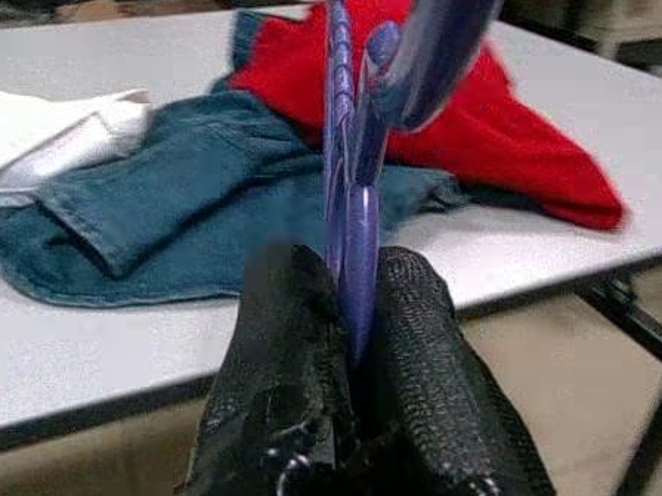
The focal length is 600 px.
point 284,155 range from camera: 409 mm
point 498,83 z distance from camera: 416 mm
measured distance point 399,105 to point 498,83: 386 mm
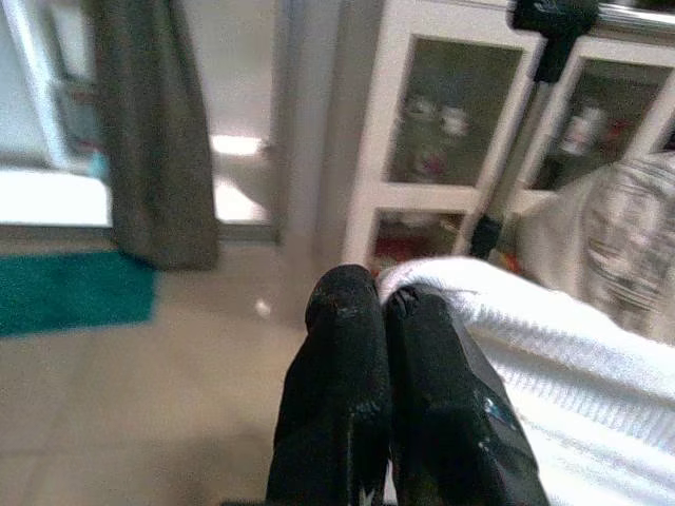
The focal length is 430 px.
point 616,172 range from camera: 500 mm
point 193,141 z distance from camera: 1057 mm
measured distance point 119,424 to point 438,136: 952 mm
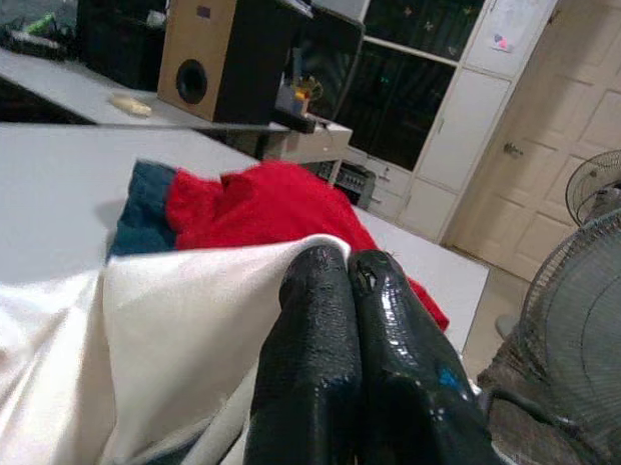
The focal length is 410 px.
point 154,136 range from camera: 810 mm
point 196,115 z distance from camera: 1059 mm
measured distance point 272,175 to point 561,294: 737 mm
